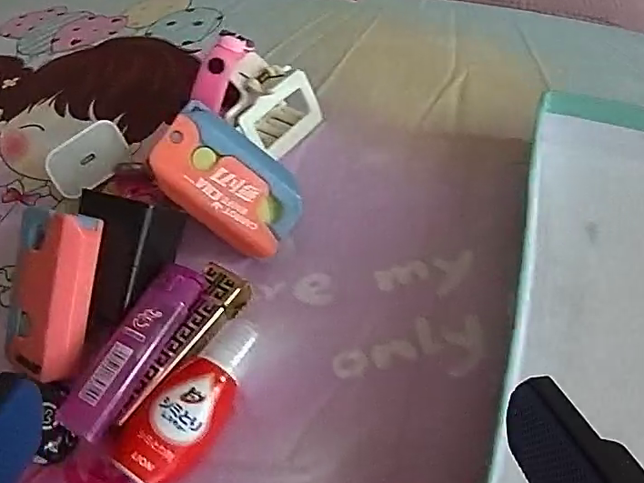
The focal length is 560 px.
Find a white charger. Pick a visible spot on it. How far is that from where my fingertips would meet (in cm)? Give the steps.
Where the fingertips would meet: pixel (274, 369), depth: about 12.9 cm
White charger: pixel (88, 155), depth: about 27.0 cm
Ahead = object depth - fingertip depth = 27.0 - 12.9 = 14.1 cm
Right of the fingertips: about -9.2 cm
Down from the fingertips: about -6.6 cm
Straight-line distance = sqrt(ahead^2 + right^2 + down^2) = sqrt(14.1^2 + (-9.2)^2 + (-6.6)^2) = 18.1 cm
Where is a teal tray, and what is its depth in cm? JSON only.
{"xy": [538, 301], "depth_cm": 21.0}
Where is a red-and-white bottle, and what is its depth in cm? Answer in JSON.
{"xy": [184, 415], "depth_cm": 18.8}
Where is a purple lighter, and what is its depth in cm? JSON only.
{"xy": [138, 351], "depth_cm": 20.0}
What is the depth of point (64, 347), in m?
0.207
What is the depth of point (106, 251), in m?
0.221
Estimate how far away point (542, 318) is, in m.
0.205
